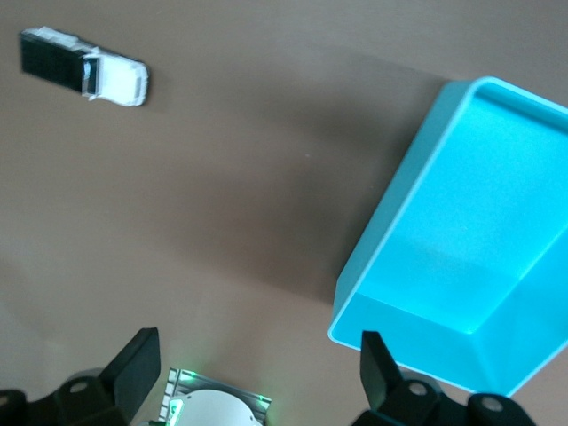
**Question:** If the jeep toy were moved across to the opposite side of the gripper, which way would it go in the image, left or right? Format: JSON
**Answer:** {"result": "right"}

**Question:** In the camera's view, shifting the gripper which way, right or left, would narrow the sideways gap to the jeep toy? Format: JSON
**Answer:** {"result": "left"}

